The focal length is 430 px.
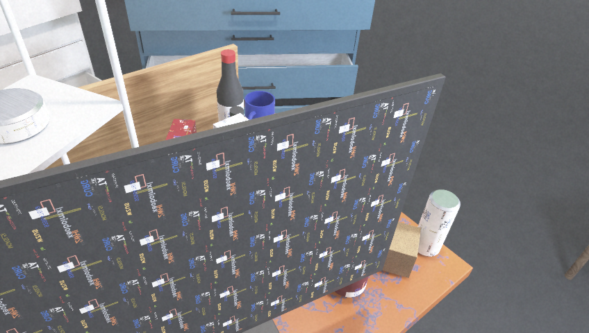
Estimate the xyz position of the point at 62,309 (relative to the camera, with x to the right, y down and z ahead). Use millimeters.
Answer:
(-210, 129, 386)

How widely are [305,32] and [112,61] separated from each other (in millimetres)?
1229

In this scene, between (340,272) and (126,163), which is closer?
(126,163)

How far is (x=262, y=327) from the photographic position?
677mm

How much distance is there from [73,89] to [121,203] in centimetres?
38.1

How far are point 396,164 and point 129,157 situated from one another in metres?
0.300

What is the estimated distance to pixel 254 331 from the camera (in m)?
0.672

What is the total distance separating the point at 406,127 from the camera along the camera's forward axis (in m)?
0.462

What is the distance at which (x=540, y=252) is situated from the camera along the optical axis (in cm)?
167.3

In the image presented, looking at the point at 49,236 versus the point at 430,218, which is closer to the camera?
the point at 49,236

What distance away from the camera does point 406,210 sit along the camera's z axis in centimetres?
180.4

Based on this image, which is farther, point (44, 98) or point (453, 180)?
point (453, 180)

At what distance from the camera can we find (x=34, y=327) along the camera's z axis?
15.12 inches

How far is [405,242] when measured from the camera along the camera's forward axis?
2.483ft

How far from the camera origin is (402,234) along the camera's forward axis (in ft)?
2.529

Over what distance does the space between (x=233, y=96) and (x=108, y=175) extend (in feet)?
2.088

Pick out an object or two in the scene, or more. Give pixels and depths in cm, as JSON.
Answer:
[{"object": "can", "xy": [437, 221], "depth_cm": 74.8}]

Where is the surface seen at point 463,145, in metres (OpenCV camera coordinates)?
(0.860, -0.108, 2.171)
